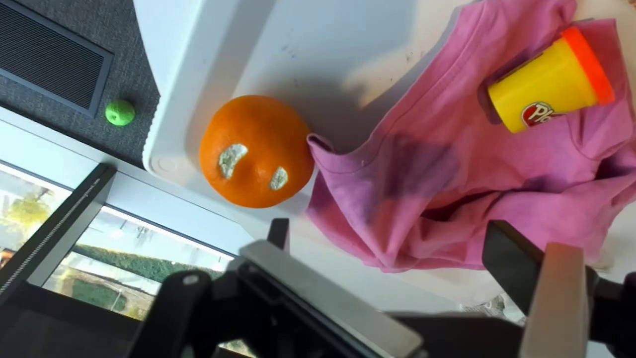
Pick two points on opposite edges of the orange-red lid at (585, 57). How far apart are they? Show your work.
Actual span ~ 4.8 cm
Opposite edges: (569, 28), (609, 102)
Span in the image = sqrt((609 - 569)**2 + (102 - 28)**2) = 84 px
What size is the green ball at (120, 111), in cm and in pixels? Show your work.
Actual span ~ 8.6 cm
Opposite edges: (120, 99), (120, 126)
Span in the image = 126 - 99 = 27 px
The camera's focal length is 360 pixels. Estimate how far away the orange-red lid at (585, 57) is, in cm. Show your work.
Distance = focal length * actual span / span in the image = 360 * 4.8 / 84 = 20.6 cm
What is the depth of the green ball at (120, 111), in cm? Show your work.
Distance = focal length * actual span / span in the image = 360 * 8.6 / 27 = 114.7 cm
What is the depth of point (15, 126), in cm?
120.3
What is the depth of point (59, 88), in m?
1.15
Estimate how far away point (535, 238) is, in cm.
26.6
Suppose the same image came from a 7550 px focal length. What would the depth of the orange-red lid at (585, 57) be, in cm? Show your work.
Distance = focal length * actual span / span in the image = 7550 * 4.8 / 84 = 431.4 cm
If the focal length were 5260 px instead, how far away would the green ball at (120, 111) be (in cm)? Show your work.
Distance = focal length * actual span / span in the image = 5260 * 8.6 / 27 = 1675.4 cm
